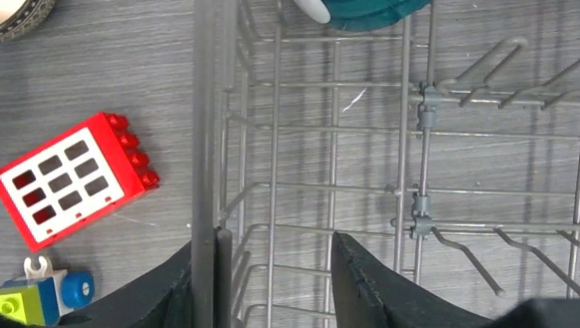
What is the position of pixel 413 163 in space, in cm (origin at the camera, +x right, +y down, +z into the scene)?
(9.4, -0.1, 33.0)

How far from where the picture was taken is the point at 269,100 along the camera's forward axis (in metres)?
0.331

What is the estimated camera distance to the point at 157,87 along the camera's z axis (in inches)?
13.03

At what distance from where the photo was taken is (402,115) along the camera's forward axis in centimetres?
33.0

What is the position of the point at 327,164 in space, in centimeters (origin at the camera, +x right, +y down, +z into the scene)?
(2.9, 0.1, 33.1)

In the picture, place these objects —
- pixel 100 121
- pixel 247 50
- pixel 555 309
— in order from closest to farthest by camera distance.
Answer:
pixel 555 309 → pixel 100 121 → pixel 247 50

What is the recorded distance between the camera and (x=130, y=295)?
0.259 feet

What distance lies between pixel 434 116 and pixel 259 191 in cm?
14.5

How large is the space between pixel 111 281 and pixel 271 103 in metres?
0.189

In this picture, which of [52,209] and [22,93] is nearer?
[52,209]

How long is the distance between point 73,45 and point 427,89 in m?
0.271

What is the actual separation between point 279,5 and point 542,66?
0.202m

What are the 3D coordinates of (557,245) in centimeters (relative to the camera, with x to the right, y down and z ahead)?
(20.7, 6.3, 33.1)

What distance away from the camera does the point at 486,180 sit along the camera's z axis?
0.330m

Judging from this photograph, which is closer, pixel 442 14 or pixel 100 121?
pixel 100 121

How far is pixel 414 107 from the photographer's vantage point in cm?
32.9

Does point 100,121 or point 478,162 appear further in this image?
point 478,162

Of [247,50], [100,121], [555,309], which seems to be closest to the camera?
[555,309]

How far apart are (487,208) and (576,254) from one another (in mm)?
79

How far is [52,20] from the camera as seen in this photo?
1.084 feet

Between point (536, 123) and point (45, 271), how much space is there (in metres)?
0.384

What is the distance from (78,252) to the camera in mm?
334

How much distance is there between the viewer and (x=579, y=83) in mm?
328
